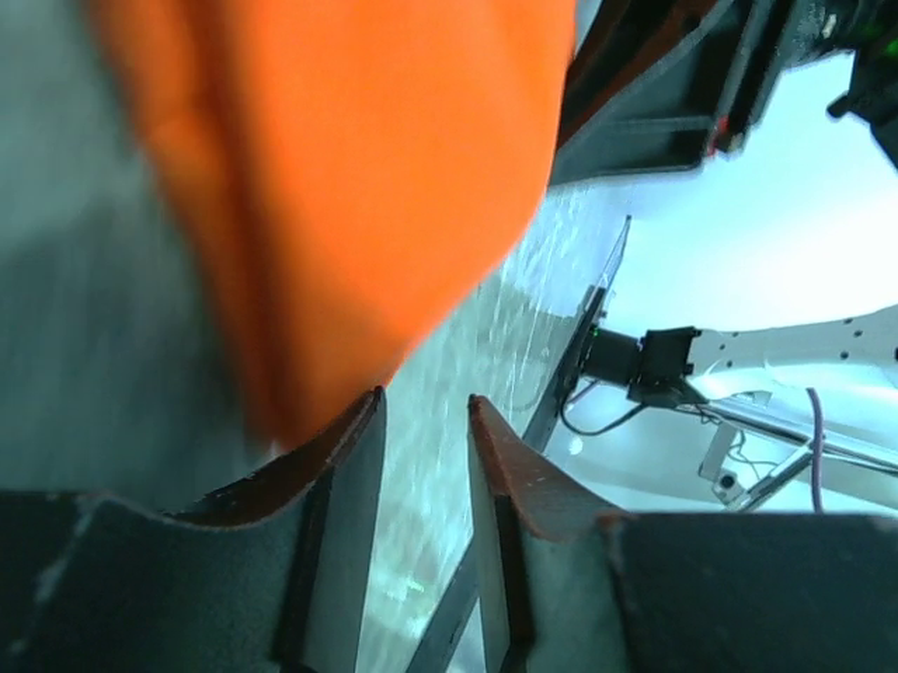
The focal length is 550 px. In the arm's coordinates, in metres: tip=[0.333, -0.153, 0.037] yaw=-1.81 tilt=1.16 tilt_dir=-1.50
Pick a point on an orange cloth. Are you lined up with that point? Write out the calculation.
Orange cloth: at (351, 150)
Going straight down, the gripper lands at: (335, 376)
Error right in the picture ≈ -0.004 m
Error up in the picture ≈ 0.067 m
Picture right, in the arm's axes = (cos(yaw), sin(yaw)) = (cos(-1.81), sin(-1.81)) = (-0.237, -0.972)
Picture up, in the arm's axes = (-sin(yaw), cos(yaw)) = (0.972, -0.237)
Move = error right * picture right + error up * picture up = -0.004 * (-0.237, -0.972) + 0.067 * (0.972, -0.237) = (0.066, -0.012) m
Goal = tip + move = (0.333, -0.153) + (0.066, -0.012) = (0.399, -0.165) m
Length of the move = sqrt(0.066^2 + (-0.012)^2) = 0.067 m
Lined up (within 0.02 m)? 0.067 >= 0.02, so no
